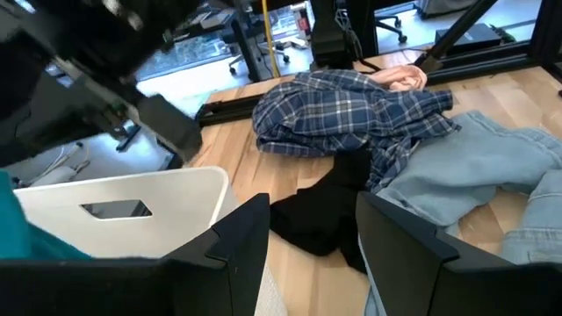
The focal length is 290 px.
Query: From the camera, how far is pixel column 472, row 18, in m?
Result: 0.514
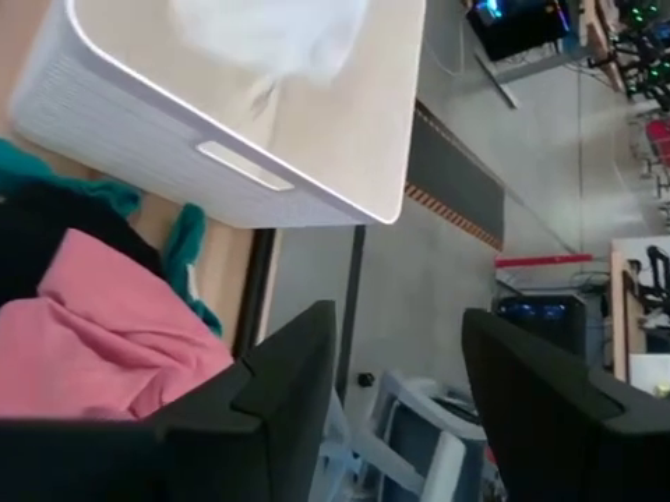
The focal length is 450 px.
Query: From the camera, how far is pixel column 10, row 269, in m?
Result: 0.335
